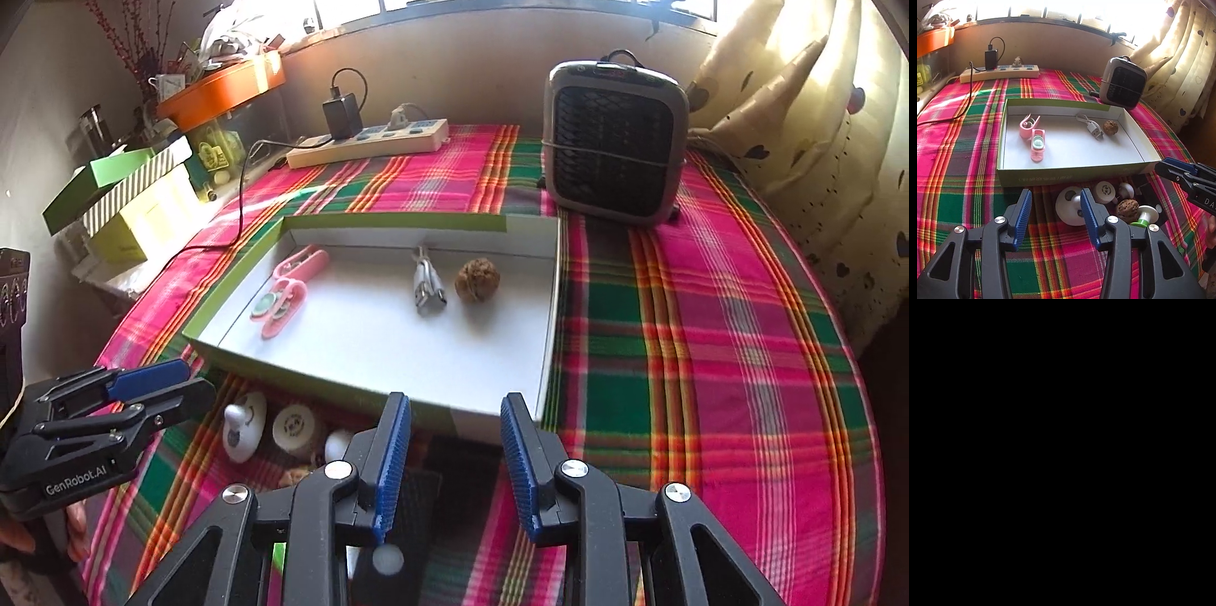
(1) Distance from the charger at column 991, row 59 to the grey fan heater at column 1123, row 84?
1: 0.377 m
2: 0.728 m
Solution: 1
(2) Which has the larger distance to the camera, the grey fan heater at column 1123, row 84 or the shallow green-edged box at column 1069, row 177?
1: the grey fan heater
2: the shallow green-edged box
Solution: 1
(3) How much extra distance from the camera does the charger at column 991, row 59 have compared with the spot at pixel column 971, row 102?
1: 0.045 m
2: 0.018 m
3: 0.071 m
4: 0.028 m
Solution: 3
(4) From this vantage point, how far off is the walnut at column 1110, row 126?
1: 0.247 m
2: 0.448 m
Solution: 1
